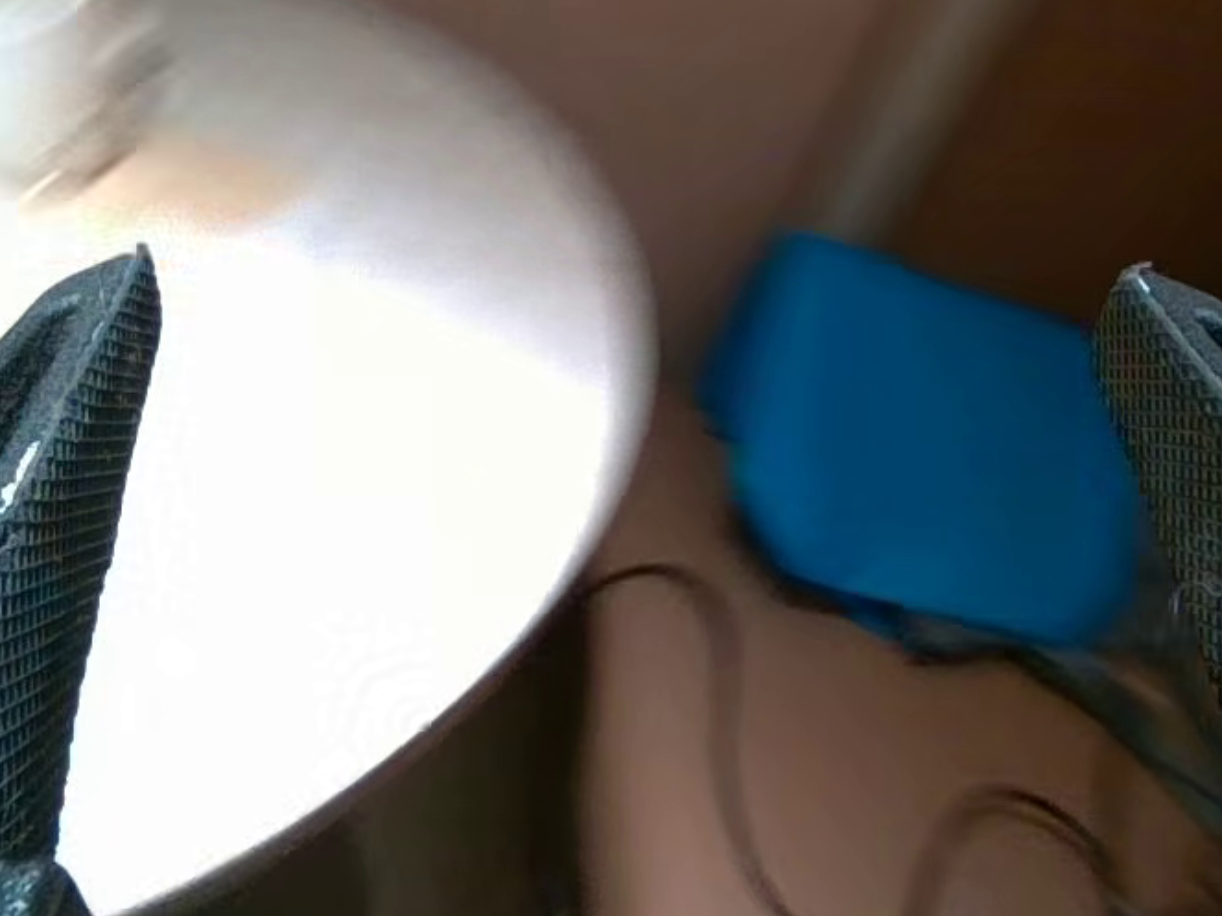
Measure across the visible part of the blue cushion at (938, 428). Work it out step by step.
Physical span ≈ 25.3 cm
Opposite edges: (868, 622), (987, 293)
Span in pixels = √((987 - 868)² + (622 - 293)²) = 350 px
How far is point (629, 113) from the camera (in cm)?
85.2
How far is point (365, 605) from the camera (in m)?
0.411
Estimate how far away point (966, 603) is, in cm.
75.5
